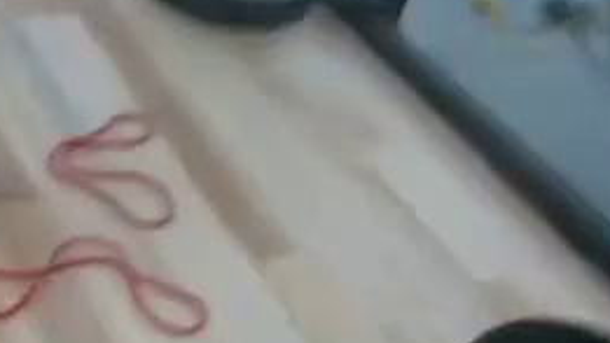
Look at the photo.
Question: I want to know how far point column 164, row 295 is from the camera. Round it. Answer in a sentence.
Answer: Point column 164, row 295 sits about 15 in away.

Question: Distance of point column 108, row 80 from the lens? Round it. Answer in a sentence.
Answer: The depth is 21 in.

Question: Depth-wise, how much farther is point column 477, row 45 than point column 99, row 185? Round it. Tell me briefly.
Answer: Around 95 in, I think.

